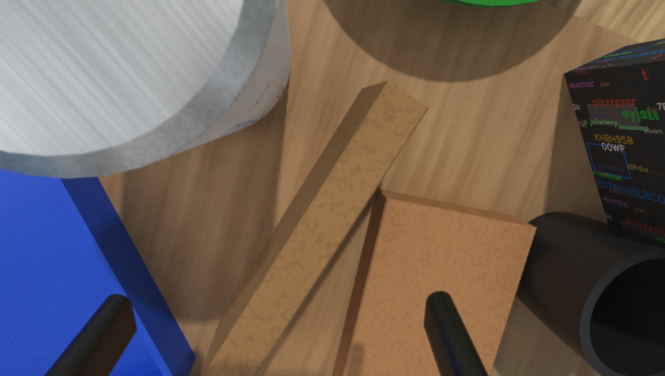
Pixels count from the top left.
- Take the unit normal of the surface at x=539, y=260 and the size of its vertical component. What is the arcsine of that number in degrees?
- Roughly 1°
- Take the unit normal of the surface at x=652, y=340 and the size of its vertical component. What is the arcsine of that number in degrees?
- Roughly 0°
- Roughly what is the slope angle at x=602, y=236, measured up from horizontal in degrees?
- Roughly 89°
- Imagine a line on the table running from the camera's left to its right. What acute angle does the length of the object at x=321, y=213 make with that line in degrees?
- Roughly 58°
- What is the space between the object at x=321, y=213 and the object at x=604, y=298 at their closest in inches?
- Roughly 3.4 inches
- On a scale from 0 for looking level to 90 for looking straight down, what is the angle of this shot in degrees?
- Roughly 78°
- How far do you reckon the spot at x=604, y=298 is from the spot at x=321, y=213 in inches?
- Roughly 6.2 inches
